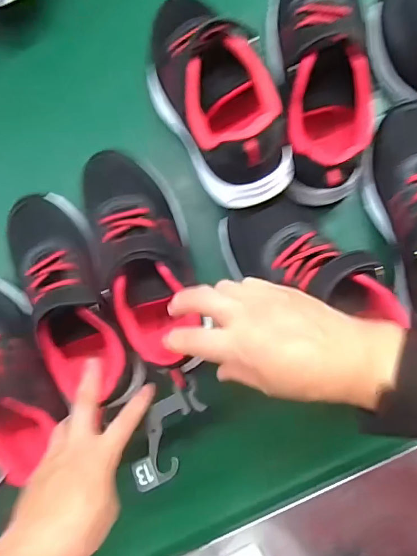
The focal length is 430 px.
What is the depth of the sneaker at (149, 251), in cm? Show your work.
Edges: (111, 150), (177, 382)
Physical size across the view ≈ 21.2 cm
Apparent size = √((177 - 111)² + (382 - 150)²) = 241 px
Depth = focal length × physical size / apparent size = 430 × 21.2 / 241 = 37.8 cm
